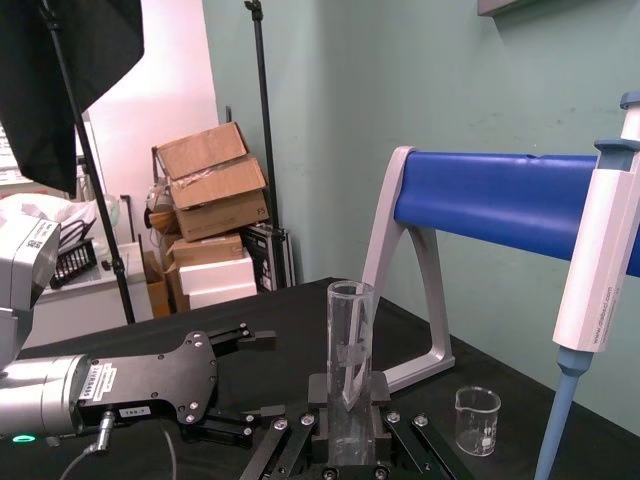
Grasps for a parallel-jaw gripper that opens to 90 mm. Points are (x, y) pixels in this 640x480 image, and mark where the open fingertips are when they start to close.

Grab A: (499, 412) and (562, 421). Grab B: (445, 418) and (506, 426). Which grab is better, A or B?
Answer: B

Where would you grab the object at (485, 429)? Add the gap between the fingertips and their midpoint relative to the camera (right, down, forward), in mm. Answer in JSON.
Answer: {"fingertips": [[443, 418], [511, 432]], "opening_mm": 60, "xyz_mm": [144, 170, 370]}

